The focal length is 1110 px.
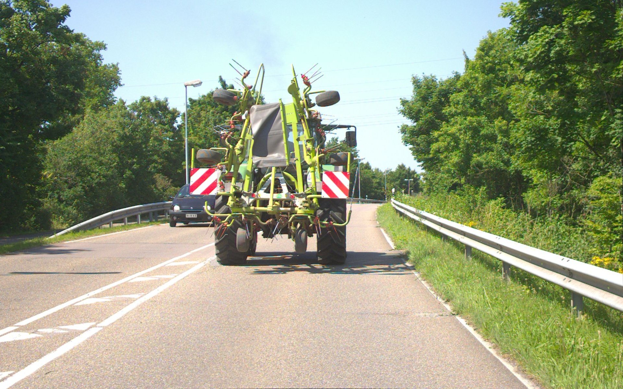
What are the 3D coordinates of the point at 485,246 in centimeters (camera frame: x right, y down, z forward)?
(263, 83, 1657)

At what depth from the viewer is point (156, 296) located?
14.2 meters

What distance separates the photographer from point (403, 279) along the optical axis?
16630mm

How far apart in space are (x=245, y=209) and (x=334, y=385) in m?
9.54

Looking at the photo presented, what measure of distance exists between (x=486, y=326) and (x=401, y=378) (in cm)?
281

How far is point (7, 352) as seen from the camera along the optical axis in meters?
9.66

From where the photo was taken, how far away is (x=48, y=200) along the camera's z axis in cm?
4581

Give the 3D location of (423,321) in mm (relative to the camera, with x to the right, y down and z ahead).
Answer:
(1217, 1390, 11890)

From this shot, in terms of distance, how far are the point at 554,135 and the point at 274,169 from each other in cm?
1074

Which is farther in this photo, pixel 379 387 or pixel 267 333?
pixel 267 333

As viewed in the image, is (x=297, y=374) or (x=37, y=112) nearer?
(x=297, y=374)

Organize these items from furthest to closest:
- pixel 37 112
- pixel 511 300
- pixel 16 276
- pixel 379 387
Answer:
pixel 37 112 > pixel 16 276 > pixel 511 300 > pixel 379 387

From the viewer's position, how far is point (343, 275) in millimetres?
17292

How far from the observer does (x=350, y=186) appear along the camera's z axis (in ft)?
55.3

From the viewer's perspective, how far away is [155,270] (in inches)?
721

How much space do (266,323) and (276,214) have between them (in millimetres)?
6052

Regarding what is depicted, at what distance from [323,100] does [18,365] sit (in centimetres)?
997

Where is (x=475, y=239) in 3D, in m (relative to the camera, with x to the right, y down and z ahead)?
(2.70, 0.79, 18.05)

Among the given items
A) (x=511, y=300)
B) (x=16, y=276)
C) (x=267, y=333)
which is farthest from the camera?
(x=16, y=276)

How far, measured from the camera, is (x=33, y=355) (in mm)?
9457

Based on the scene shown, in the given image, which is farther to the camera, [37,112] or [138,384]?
[37,112]

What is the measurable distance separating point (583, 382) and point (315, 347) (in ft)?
10.1

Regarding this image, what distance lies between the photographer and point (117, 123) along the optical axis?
183 ft
